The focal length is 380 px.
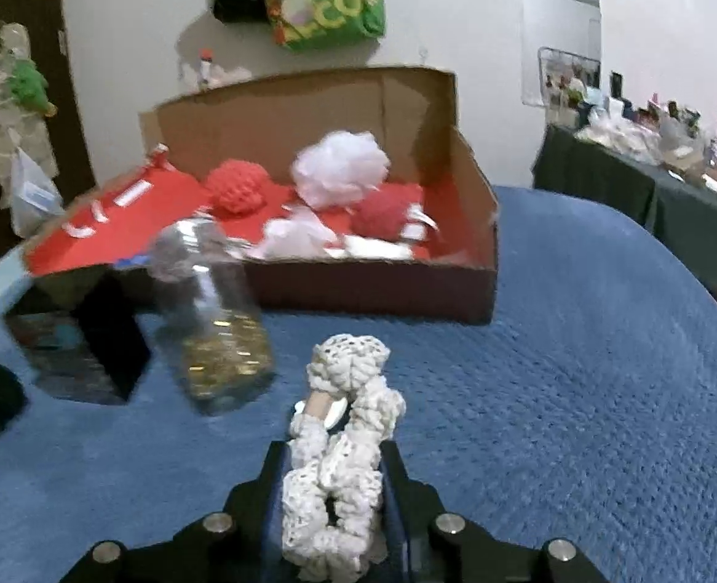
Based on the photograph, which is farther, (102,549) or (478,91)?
(478,91)

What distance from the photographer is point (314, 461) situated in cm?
10.6

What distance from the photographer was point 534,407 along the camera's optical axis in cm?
15.6

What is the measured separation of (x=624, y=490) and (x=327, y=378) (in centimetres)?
13.5

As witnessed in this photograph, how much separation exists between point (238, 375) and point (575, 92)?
132.7 cm

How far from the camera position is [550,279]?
254 millimetres

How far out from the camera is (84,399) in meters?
0.166

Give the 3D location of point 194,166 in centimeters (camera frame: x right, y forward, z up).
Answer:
(-20.9, 44.2, 17.1)

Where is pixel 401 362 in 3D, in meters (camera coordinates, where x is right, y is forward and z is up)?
(0.022, 0.186, -0.035)

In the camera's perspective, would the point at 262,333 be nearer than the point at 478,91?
Yes

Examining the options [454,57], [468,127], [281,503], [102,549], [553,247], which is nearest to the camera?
[102,549]

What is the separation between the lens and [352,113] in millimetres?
392

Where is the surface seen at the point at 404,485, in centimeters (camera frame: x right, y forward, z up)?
(1.3, 8.8, -4.9)

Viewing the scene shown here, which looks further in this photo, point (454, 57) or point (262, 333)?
point (454, 57)

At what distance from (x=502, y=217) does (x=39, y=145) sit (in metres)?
1.592

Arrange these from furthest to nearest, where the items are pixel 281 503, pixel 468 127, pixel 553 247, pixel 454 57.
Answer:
pixel 468 127 > pixel 454 57 > pixel 553 247 > pixel 281 503

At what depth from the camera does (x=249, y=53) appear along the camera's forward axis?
1100 millimetres

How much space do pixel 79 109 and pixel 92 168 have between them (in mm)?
304

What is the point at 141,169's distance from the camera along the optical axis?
383mm

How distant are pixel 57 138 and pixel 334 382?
172.5 cm

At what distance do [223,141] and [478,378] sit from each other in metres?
0.405

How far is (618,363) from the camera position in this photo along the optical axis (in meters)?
0.177

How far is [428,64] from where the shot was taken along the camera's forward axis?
1075 mm
